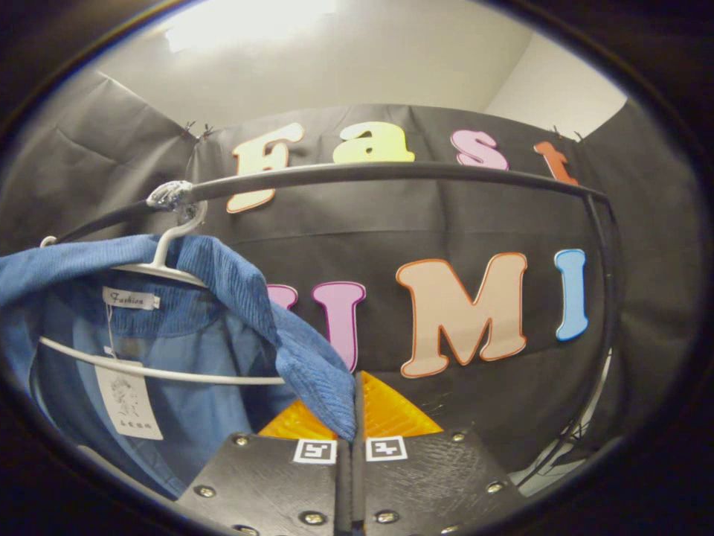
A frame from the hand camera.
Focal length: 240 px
> the point at x=549, y=256 vs the point at x=415, y=147, which is further away
Answer in a sentence.
Between the point at x=549, y=256 and the point at x=415, y=147, the one lying at greater depth is the point at x=415, y=147.
> Between the point at x=287, y=263 and the point at x=385, y=298, how far is it? Answer in a sentence.
The Euclidean distance from the point at x=385, y=298 to the point at x=287, y=263 measures 252 mm.
> Please tell me the depth of the point at x=391, y=337 as seen from the camera. Answer in a sentence.
The camera is separated from the point at x=391, y=337 by 513 mm.
> What is the Euclidean distance between the point at x=468, y=143 and the point at x=300, y=287? Answer in a sentence.
The point at x=300, y=287 lies at a distance from the point at x=468, y=143 of about 769 mm.
> So how far is the point at x=415, y=147 from the point at x=391, y=337? Answer in a sentence.
The 3D distance between the point at x=415, y=147 and the point at x=391, y=337 comes to 632 mm.
> is the point at x=385, y=298 behind the point at x=468, y=143 depth-wise
Answer yes or no.
no
> Please tell me the depth of the point at x=287, y=263 as seen from the camera. Answer in a sentence.
The range from the camera to the point at x=287, y=263 is 560 mm.
> What's the distance from my viewpoint to the point at x=300, y=287? Answer in a sentence.
The point at x=300, y=287 appears at a camera distance of 548 mm.
